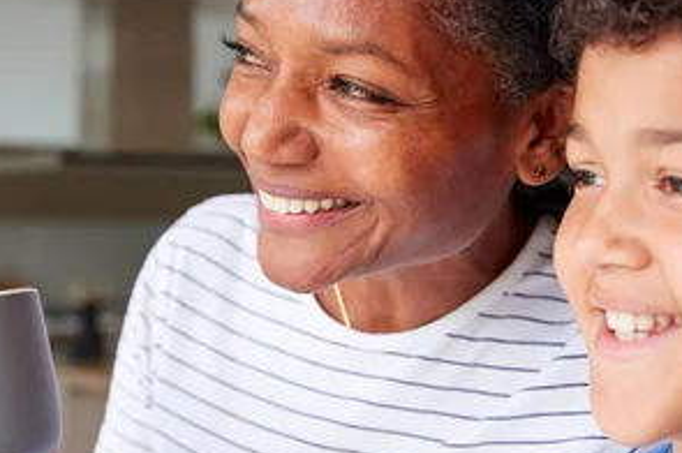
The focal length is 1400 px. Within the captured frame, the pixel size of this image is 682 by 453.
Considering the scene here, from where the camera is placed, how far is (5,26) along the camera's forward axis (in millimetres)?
7557

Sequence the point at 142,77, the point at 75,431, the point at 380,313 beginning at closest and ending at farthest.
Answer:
1. the point at 380,313
2. the point at 75,431
3. the point at 142,77

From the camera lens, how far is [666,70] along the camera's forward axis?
706 millimetres

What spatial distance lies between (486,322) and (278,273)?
0.18 metres

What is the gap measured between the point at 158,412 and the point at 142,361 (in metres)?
0.05

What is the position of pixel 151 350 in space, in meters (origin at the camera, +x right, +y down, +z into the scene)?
(-0.16, 0.10, 1.16)

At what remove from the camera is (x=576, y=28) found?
2.57 feet

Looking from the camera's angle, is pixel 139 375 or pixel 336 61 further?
pixel 139 375

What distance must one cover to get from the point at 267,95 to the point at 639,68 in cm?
25

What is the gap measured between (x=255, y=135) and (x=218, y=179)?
6520mm

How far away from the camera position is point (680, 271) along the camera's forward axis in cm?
68

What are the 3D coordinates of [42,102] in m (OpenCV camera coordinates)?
(-1.65, -0.68, 7.72)

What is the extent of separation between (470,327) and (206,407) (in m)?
0.23

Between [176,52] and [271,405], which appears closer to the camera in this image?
[271,405]

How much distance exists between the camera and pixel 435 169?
2.86 feet

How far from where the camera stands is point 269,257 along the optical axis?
2.95ft

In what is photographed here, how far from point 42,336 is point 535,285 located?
13.9 inches

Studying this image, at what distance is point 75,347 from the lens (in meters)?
5.14

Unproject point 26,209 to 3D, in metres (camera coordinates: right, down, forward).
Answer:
(-1.61, -0.09, 7.14)

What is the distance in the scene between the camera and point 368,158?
2.83 feet

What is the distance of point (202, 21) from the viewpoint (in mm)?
8182

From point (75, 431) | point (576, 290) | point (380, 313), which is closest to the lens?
point (576, 290)

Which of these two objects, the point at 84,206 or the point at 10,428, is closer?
the point at 10,428
